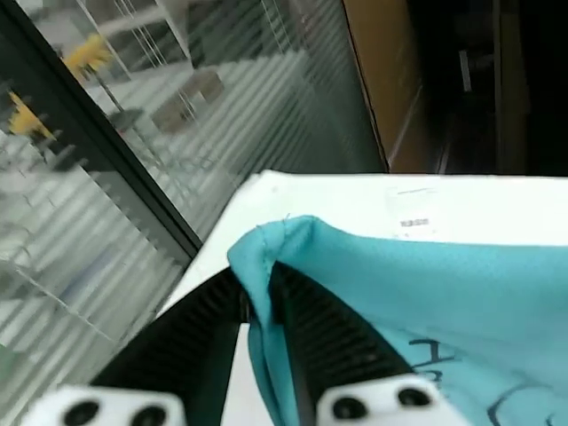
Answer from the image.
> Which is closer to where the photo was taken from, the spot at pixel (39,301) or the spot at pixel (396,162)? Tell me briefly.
Looks like the spot at pixel (39,301).
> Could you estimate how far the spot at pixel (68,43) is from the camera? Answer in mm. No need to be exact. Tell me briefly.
It's roughly 522 mm from the lens.
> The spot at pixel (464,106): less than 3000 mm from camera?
yes
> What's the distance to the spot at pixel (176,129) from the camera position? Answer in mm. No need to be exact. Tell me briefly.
About 670 mm from the camera.
